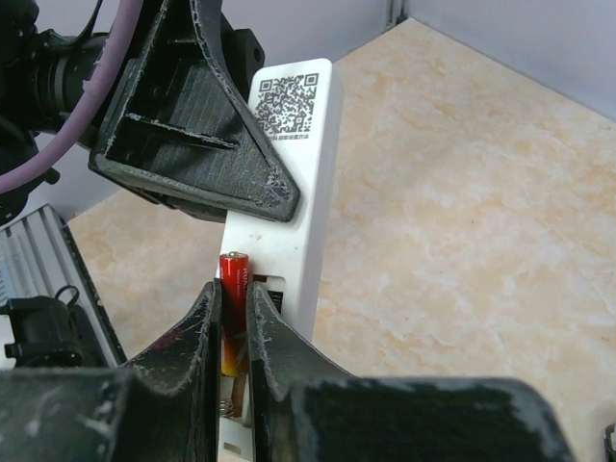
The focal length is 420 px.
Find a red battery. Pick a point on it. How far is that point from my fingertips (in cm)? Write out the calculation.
Where the fingertips would meet: at (236, 291), depth ≈ 14.9 cm
Red battery: at (234, 262), depth ≈ 14.1 cm
Ahead = object depth - fingertip depth = 14.1 - 14.9 = -0.8 cm
Right of the fingertips ≈ -0.1 cm
Down from the fingertips ≈ -1.1 cm
Straight-line distance = √(ahead² + right² + down²) = √((-0.8)² + (-0.1)² + (-1.1)²) = 1.4 cm
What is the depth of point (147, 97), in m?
0.170
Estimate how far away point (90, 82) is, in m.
0.155
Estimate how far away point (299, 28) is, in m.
0.705
